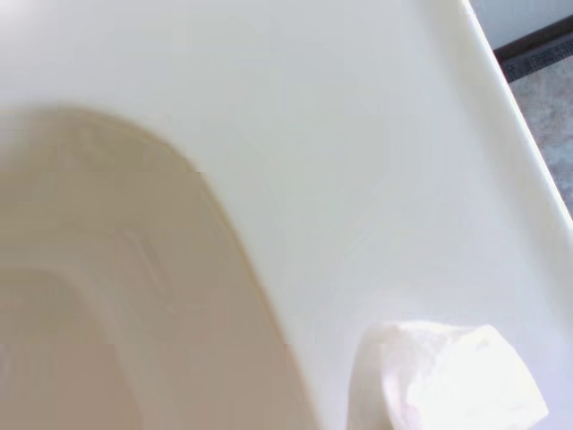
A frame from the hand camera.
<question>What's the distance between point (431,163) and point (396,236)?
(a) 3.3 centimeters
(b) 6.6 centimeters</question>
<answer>a</answer>
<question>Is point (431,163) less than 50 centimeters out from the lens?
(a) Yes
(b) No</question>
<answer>a</answer>
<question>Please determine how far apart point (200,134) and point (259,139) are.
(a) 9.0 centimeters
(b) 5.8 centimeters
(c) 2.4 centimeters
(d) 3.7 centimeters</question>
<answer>c</answer>
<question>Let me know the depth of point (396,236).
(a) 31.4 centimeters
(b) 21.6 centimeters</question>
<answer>b</answer>
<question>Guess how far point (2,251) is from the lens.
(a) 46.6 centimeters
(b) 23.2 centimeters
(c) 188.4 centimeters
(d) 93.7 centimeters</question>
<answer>b</answer>
